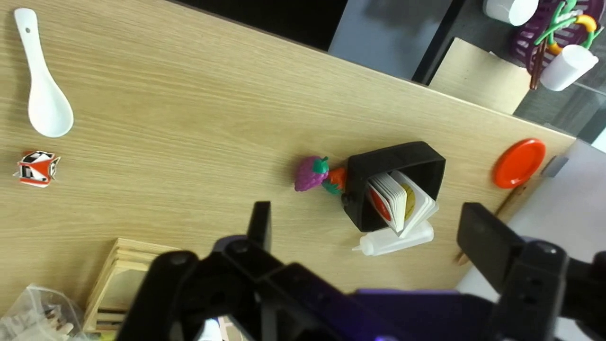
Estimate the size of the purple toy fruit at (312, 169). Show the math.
True size ~ 5.6 cm
Edge pixels: (310, 188), (314, 156)
Size in pixels = sqrt((314 - 310)**2 + (188 - 156)**2) = 32 px
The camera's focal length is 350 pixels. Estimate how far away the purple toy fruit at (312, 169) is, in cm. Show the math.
Distance from the camera = focal length * true size / size in pixels = 350 * 5.6 / 32 = 61.2 cm
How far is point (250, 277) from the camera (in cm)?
10.0
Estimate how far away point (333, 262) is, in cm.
80.0
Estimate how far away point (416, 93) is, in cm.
60.5
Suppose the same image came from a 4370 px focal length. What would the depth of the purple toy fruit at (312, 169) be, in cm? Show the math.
Distance from the camera = focal length * true size / size in pixels = 4370 * 5.6 / 32 = 764.8 cm
